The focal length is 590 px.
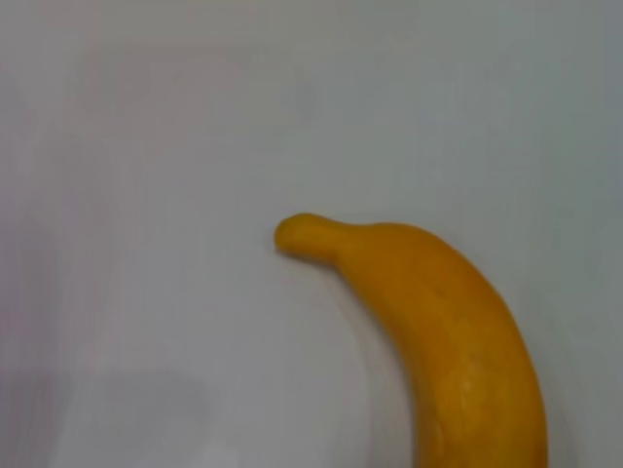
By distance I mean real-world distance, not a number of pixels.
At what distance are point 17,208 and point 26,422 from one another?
0.086 metres

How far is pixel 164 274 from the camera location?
229 mm

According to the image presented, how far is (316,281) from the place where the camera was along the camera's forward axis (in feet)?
0.756

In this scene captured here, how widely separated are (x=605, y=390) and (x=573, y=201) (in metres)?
0.079

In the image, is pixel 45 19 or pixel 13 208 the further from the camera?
pixel 45 19

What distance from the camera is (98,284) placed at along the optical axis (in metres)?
0.226

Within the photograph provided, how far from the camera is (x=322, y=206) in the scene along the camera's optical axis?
0.246 meters

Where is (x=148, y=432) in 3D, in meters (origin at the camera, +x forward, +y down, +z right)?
(0.203, 0.067, -0.058)

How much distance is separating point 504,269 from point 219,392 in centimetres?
12.0

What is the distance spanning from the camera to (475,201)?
250 mm

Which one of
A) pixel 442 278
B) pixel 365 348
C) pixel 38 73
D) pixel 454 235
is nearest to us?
pixel 442 278

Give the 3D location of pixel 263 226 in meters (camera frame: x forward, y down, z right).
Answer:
(0.240, -0.004, -0.022)

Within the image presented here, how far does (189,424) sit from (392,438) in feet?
0.231

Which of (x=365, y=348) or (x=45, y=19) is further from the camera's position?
(x=45, y=19)

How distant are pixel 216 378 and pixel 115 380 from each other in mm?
35

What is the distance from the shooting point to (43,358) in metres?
0.214

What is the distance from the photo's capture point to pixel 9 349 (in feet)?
0.705

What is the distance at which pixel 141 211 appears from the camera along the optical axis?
24.1 cm

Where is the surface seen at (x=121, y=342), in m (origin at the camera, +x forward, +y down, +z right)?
(0.217, 0.039, -0.072)

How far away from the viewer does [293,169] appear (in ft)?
0.831

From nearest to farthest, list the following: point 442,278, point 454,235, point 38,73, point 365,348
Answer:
point 442,278
point 365,348
point 454,235
point 38,73

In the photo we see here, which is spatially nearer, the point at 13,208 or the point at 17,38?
the point at 13,208

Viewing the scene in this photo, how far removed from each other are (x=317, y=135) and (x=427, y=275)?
0.096 meters
